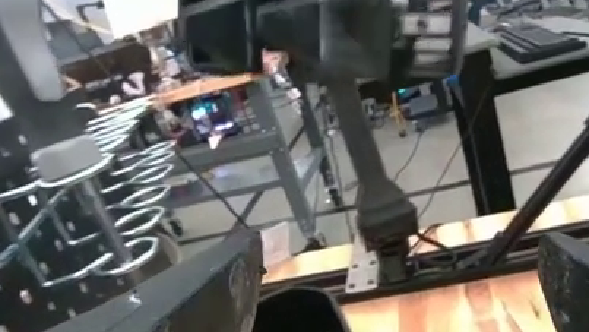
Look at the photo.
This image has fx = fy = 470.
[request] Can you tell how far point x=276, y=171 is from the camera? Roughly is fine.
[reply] 90 in
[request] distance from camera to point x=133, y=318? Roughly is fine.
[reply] 3 in
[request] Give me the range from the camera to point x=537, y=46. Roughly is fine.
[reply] 44 in
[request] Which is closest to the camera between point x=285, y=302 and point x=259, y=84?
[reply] point x=285, y=302
